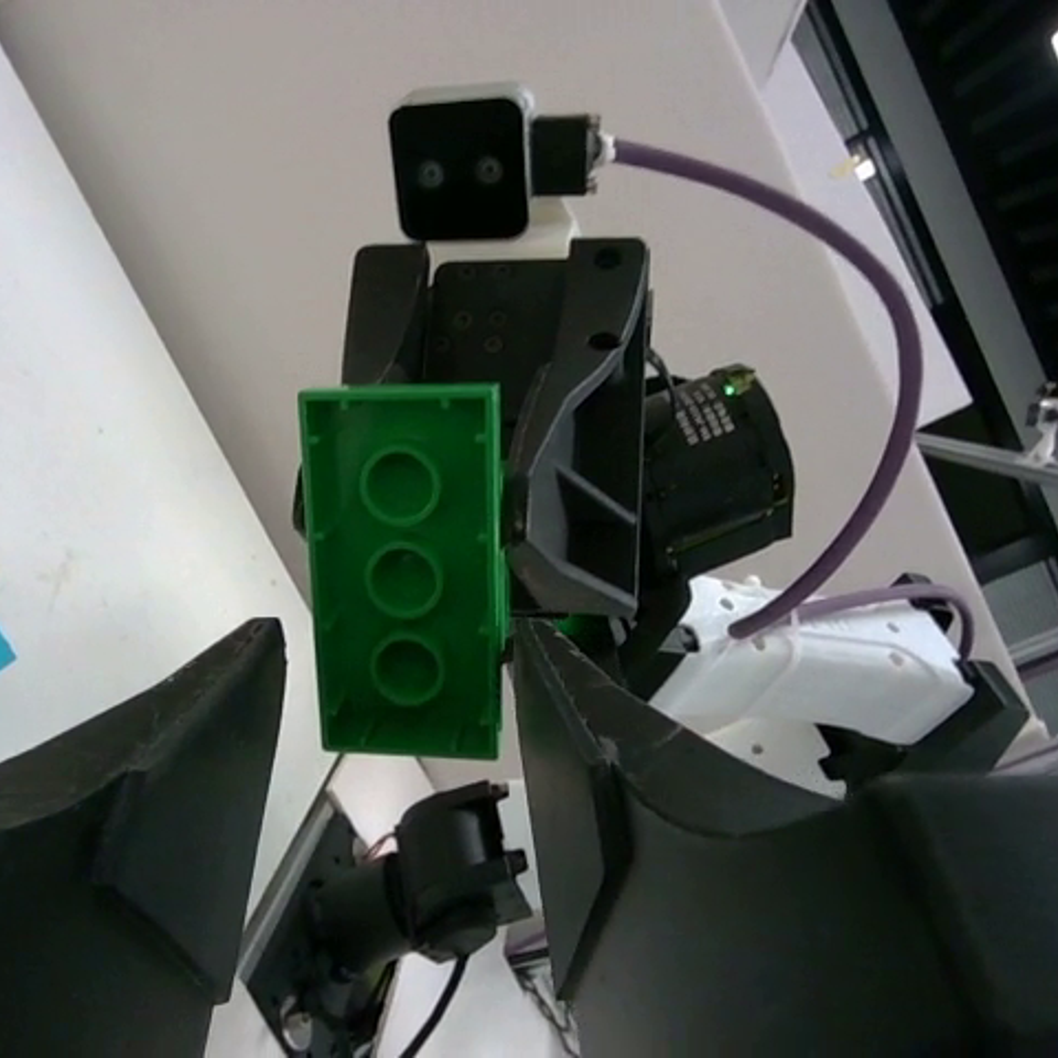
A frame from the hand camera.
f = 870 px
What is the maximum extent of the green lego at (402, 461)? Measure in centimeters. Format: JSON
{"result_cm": 6.3}
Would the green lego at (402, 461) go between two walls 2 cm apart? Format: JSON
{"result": false}
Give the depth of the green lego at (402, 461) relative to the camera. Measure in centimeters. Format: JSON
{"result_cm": 13.9}
